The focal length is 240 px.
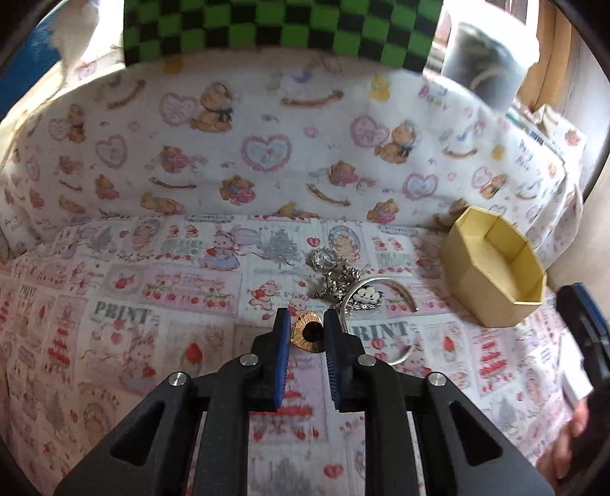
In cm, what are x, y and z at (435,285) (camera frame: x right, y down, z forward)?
(11.4, 2.7, 17.8)

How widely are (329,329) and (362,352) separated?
2.0 cm

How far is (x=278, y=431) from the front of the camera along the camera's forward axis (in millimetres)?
101

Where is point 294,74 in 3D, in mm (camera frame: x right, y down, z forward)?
(-5, -108, 110)

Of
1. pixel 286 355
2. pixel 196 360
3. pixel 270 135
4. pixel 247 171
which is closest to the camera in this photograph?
pixel 286 355

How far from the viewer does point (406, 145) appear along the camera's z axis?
0.151 metres

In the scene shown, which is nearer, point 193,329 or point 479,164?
point 193,329

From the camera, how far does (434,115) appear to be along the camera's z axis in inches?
5.06

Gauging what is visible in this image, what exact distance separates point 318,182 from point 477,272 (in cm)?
14.6

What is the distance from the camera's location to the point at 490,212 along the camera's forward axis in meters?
0.199

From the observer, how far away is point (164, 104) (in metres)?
0.112

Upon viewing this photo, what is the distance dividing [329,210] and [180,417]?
0.187 meters

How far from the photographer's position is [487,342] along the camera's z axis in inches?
5.71

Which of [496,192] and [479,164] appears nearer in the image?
[479,164]

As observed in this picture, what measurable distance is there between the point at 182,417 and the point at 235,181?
0.534ft

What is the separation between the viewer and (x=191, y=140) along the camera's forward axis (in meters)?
0.138

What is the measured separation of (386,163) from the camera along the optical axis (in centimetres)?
16.5

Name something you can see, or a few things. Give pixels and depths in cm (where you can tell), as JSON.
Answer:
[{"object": "small cloud-faced charm", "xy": [368, 294], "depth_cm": 16.4}, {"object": "small gold eye-shaped pendant", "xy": [307, 333], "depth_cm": 11.5}, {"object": "patterned cloth", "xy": [160, 305], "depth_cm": 13.3}, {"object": "silver bangle", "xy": [381, 317]}]
